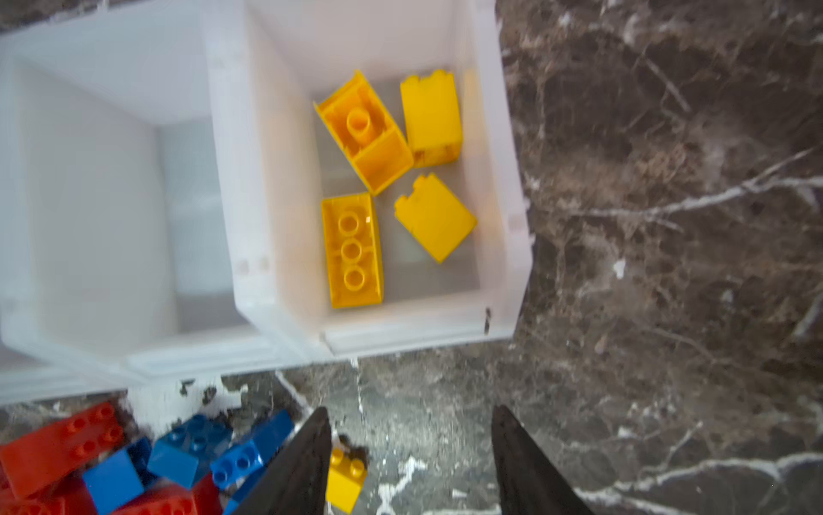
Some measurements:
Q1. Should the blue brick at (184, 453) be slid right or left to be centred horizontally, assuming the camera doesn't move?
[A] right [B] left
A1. A

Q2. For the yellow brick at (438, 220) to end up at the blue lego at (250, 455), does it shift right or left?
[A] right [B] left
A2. B

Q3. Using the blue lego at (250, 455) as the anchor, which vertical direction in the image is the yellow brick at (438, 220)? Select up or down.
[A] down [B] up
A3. B

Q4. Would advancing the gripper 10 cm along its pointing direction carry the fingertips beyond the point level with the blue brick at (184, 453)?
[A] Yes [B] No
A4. A

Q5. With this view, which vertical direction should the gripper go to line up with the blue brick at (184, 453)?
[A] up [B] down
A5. B

